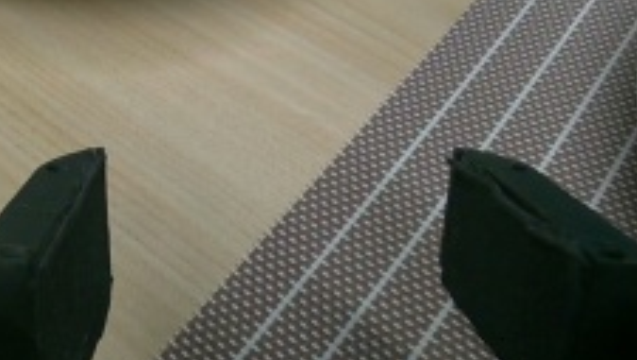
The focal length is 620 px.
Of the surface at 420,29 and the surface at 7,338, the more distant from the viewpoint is the surface at 420,29.
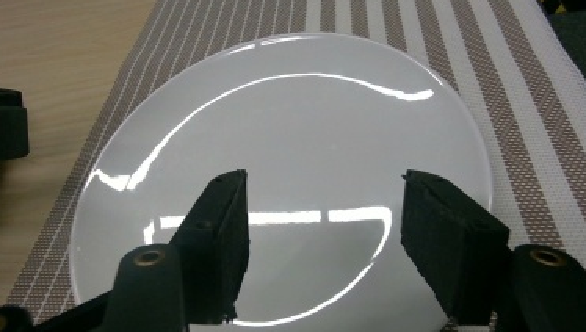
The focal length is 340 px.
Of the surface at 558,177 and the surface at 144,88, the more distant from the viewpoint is the surface at 144,88.
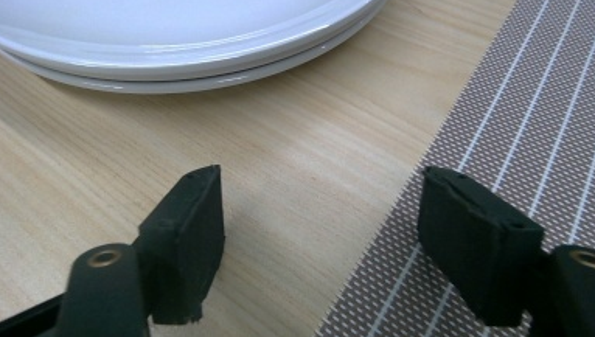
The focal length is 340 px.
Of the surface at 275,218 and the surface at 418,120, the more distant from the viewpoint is the surface at 418,120.
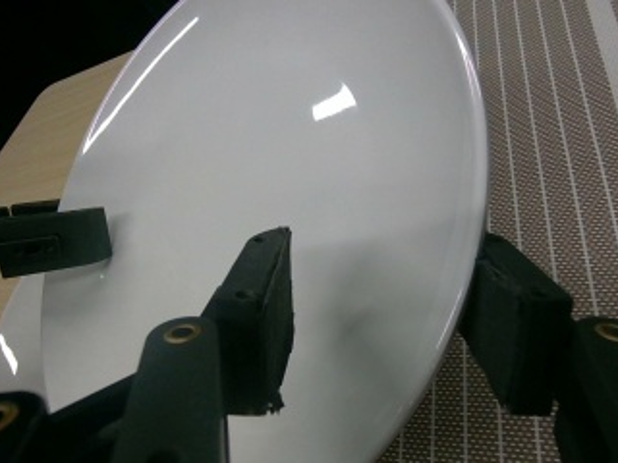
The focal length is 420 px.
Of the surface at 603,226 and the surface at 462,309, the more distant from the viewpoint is the surface at 603,226.
